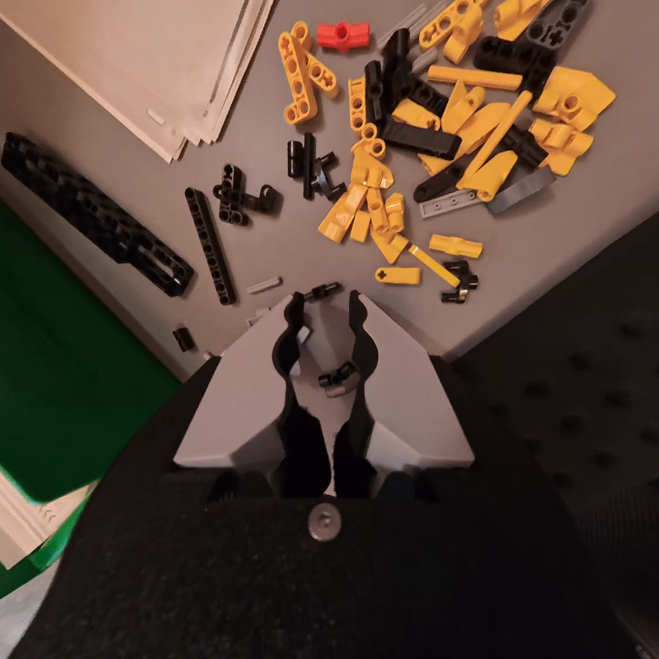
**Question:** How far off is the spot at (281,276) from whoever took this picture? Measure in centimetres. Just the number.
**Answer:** 17.1

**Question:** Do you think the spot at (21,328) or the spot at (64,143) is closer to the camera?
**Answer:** spot at (21,328)

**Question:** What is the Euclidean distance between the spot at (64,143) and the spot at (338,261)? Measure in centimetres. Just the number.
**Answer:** 20.0

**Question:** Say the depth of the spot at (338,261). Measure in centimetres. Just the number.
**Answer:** 16.1

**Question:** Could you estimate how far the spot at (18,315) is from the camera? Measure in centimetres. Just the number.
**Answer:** 15.5

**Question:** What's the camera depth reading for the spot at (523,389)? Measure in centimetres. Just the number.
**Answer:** 13.3

